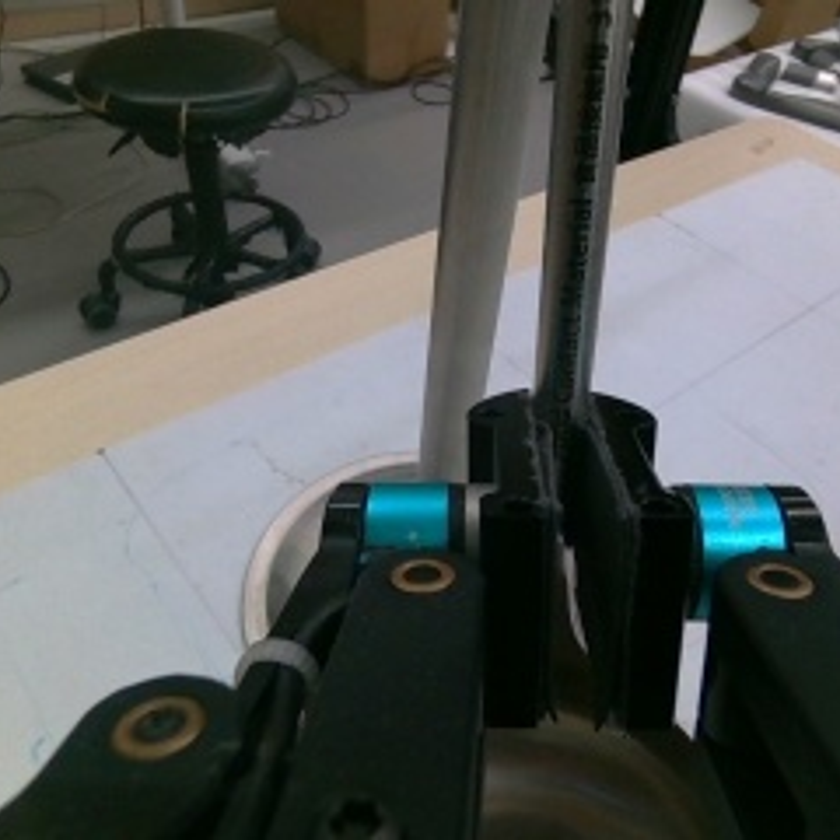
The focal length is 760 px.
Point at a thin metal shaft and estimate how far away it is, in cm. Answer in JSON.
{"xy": [498, 78], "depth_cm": 15.7}
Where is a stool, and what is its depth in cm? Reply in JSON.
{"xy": [187, 85], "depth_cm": 106.9}
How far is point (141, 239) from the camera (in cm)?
150.9
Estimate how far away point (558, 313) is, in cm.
10.1
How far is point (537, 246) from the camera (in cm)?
51.4
